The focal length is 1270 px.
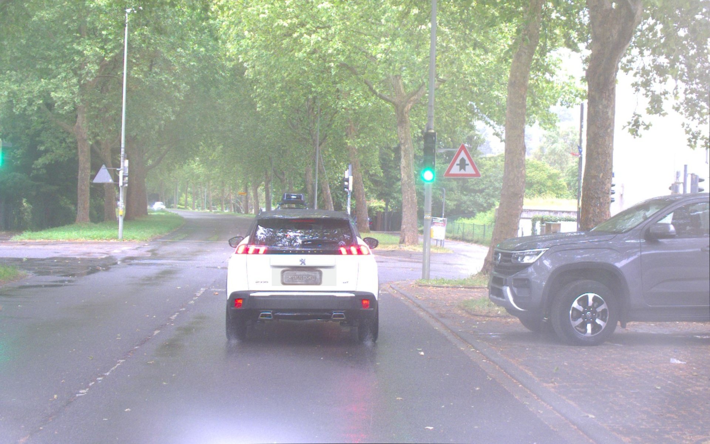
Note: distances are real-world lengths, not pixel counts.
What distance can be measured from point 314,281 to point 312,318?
1.29 feet

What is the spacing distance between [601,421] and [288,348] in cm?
529

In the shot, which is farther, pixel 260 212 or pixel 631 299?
pixel 631 299

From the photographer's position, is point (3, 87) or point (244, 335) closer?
point (244, 335)

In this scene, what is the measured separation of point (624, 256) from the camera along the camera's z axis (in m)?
14.7

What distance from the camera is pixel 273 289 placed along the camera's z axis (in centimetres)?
1391

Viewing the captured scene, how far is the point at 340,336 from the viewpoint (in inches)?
549

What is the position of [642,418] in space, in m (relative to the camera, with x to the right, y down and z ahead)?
(2.19, 1.51, 9.57)

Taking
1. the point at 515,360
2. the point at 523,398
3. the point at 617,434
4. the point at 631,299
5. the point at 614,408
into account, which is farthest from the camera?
the point at 631,299

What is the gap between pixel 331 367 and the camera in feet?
40.1

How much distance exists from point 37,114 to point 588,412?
2355 inches

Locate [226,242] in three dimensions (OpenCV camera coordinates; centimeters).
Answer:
(-137, 28, 1384)

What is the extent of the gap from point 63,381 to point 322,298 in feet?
11.6

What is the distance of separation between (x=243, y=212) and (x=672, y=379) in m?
4.88

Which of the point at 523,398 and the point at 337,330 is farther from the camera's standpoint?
the point at 337,330

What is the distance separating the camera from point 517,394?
35.5 feet

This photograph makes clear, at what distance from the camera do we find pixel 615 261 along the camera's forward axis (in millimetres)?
14637

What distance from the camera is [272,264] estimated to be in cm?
1385

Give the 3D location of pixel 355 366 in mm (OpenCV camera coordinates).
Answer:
(34, 1613, 13840)

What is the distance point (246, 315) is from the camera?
13.9 m

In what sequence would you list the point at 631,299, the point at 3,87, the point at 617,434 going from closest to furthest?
the point at 617,434
the point at 631,299
the point at 3,87

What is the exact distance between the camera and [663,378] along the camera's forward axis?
39.5 feet

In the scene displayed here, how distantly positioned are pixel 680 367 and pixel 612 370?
0.80 metres
